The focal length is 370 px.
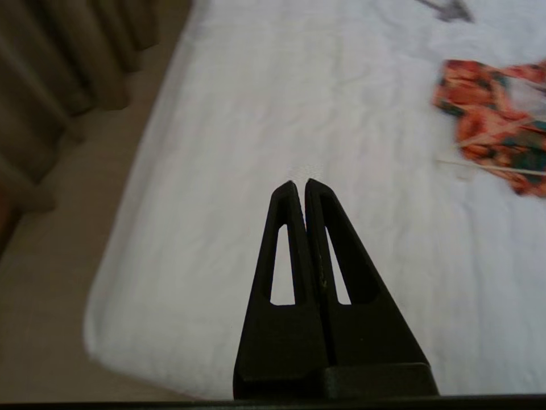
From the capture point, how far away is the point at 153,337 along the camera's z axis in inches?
20.60

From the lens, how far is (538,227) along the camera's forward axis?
1.988 feet

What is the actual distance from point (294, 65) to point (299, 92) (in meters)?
0.076

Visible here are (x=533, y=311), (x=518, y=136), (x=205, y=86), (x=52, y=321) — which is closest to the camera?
(x=533, y=311)

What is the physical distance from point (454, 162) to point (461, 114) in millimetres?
101

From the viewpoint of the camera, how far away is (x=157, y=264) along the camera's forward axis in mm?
568

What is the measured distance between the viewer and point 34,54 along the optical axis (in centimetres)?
112.9

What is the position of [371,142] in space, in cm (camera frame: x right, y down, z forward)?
(18.4, -11.8, 69.7)

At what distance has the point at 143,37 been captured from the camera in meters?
1.629

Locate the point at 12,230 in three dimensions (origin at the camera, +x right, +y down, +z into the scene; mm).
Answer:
(-931, 93, 1287)

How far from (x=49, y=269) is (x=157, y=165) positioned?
2.812ft

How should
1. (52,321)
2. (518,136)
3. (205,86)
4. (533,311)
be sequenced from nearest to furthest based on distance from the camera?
(533,311) < (518,136) < (205,86) < (52,321)

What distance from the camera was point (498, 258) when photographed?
0.584 m

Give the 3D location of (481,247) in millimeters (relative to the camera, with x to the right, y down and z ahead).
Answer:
(336, 69, 593)

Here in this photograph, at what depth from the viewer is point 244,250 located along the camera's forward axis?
0.586 m

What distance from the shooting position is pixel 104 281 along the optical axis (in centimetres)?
56.2

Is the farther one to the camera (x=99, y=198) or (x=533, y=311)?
(x=99, y=198)

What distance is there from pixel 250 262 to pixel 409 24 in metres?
0.666

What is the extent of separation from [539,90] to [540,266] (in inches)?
12.97

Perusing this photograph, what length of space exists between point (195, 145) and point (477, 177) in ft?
1.679

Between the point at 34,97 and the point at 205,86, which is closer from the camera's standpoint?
the point at 205,86

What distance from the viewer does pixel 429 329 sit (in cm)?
53.9

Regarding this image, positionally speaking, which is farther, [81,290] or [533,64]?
[81,290]
